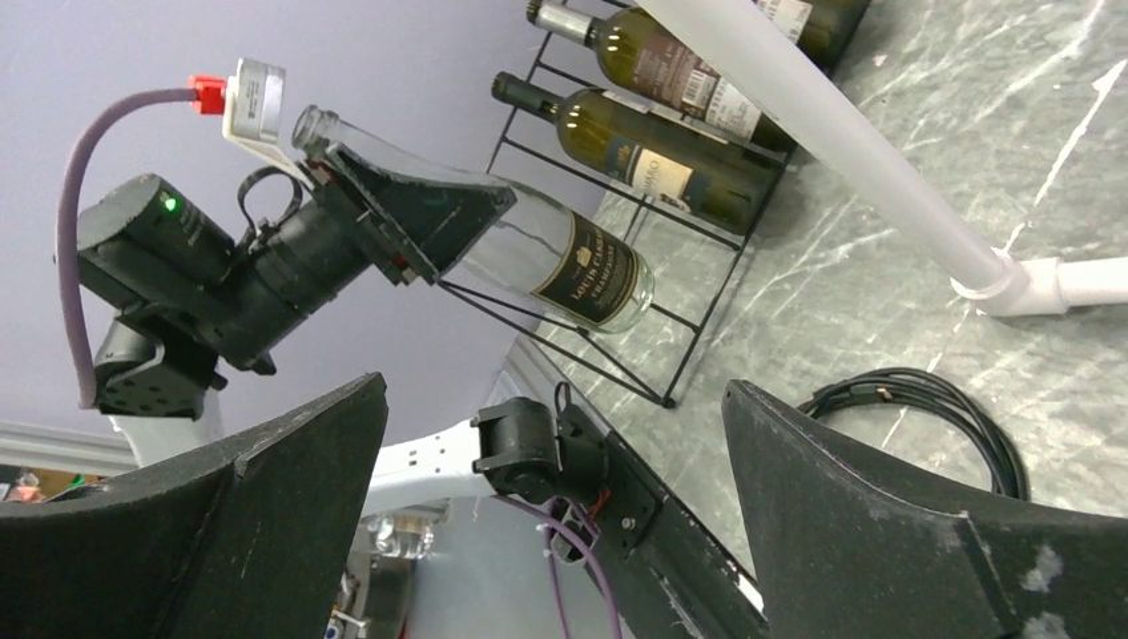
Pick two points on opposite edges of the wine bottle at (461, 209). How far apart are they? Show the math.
True size ≈ 28.1 cm
Endpoints: (296, 125), (648, 304)
Apparent size = √((648 − 296)² + (304 − 125)²) = 395 px
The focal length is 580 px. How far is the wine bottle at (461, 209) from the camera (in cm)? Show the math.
Depth = focal length × true size ÷ apparent size = 580 × 28.1 ÷ 395 = 41.3 cm
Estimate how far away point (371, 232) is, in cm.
35.5
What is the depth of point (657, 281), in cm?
65.7
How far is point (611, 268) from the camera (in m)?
0.45
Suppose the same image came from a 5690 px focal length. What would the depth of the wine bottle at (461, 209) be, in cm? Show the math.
Depth = focal length × true size ÷ apparent size = 5690 × 28.1 ÷ 395 = 404.8 cm
